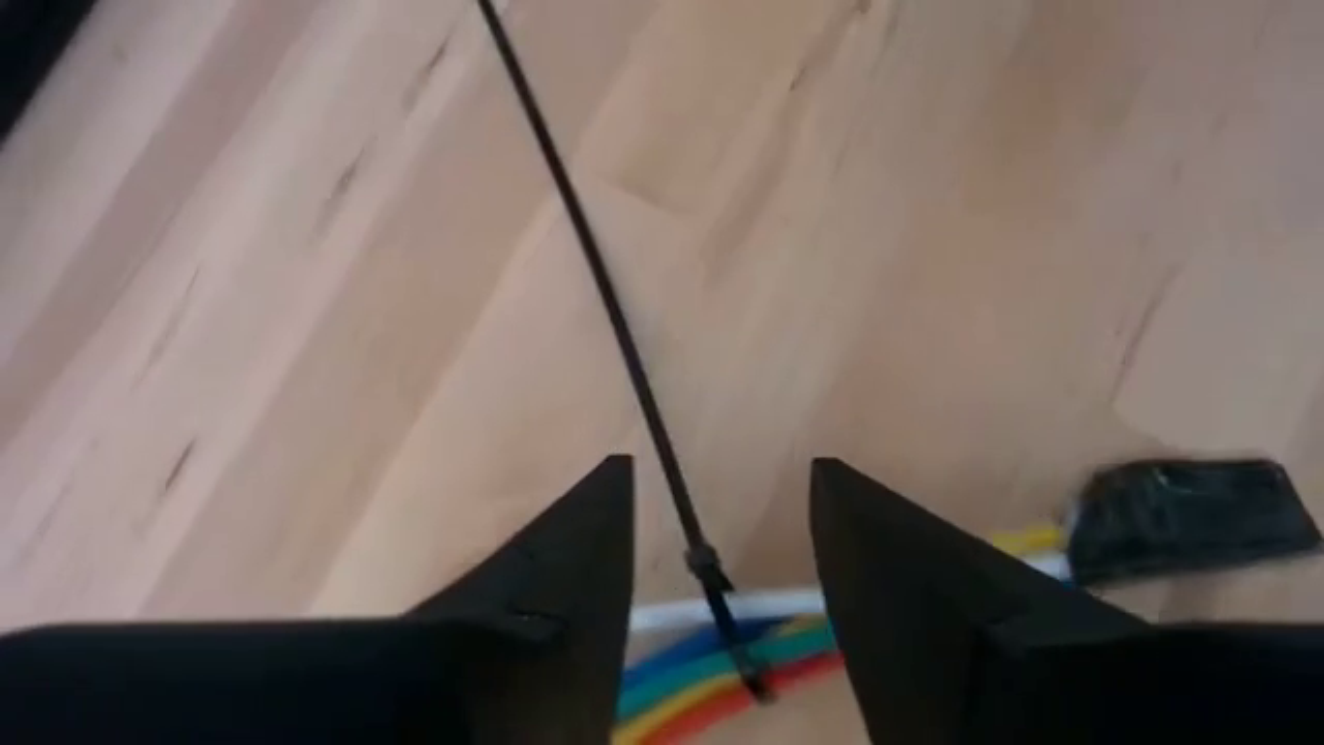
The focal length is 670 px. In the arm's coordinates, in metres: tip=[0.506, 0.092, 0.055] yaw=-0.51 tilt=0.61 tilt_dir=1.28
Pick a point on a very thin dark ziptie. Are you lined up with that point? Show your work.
Very thin dark ziptie: pixel (700, 555)
Where the gripper would land if lowered vertically: (742, 509)
Error right in the picture ≈ -0.009 m
Error up in the picture ≈ -0.010 m
Picture right, in the arm's axes = (cos(yaw), sin(yaw)) = (cos(-0.51), sin(-0.51)) = (0.873, -0.488)
Picture up, in the arm's axes = (-sin(yaw), cos(yaw)) = (0.488, 0.873)
Move = error right · picture right + error up · picture up = -0.009 · (0.873, -0.488) + (-0.010) · (0.488, 0.873) = (-0.013, -0.004) m
Target = tip + move = (0.506, 0.092) + (-0.013, -0.004) = (0.493, 0.088) m
Length of the move = √((-0.013)² + (-0.004)²) = 0.014 m
Lined up (within 0.02 m)? 0.014 < 0.02, so yes
